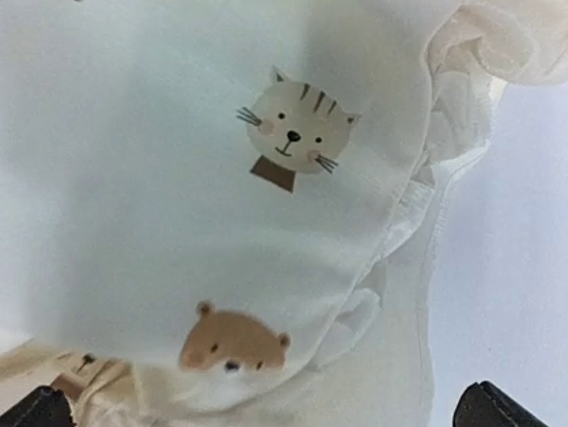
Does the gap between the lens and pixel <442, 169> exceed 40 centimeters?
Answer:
no
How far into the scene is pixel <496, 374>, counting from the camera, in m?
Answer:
0.246 meters or so.
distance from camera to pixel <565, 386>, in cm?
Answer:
23.8 centimeters from the camera.
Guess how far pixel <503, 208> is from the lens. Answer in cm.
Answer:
I'd say 26.1 centimeters.
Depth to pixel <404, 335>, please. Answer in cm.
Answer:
That's 24.1 centimeters.
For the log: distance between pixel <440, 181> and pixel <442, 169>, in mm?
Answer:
7 millimeters or so.
